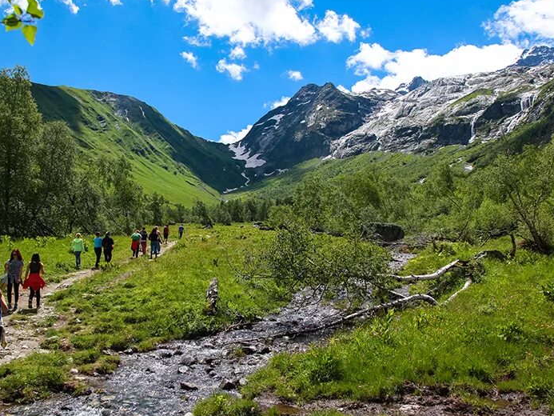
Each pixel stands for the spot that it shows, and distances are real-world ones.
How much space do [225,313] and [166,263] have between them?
13.0 metres

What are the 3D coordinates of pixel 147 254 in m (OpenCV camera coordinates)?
(-14.19, 5.12, 42.61)

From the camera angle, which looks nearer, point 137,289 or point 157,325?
point 157,325

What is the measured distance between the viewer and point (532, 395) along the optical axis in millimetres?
11297

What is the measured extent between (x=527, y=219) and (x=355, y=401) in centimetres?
2594

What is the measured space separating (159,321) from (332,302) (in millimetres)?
11662

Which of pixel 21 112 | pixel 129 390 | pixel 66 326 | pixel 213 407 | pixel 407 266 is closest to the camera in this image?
pixel 213 407

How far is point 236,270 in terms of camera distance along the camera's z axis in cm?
2347

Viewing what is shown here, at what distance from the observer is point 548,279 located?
20.9 m

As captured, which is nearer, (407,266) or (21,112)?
(407,266)

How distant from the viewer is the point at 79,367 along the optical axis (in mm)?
15371

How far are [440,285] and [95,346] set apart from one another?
19924mm

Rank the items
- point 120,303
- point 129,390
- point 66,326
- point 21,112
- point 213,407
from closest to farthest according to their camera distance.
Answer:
point 213,407, point 129,390, point 66,326, point 120,303, point 21,112

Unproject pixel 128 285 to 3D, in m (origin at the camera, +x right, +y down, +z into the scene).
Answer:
(-10.59, 5.49, 27.70)

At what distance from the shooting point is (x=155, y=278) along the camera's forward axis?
29155mm

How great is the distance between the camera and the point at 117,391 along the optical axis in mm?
13998

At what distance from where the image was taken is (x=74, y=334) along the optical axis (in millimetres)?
18695

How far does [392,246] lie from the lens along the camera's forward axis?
61.6m

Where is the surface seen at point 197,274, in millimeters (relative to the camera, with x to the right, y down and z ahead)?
(-6577, 5477, 32058)

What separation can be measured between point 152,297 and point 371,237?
1527cm

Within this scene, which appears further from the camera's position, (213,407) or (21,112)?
(21,112)

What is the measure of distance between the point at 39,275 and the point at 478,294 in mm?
23404

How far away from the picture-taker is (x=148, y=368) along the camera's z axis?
16406 mm
